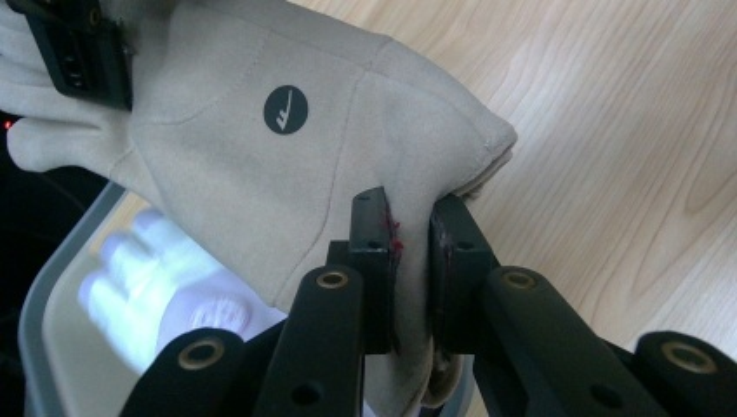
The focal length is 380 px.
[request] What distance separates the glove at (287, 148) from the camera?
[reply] 0.14 m
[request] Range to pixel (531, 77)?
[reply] 0.25 m
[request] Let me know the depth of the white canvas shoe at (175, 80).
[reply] not visible
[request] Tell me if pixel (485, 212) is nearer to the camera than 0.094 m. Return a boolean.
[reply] false
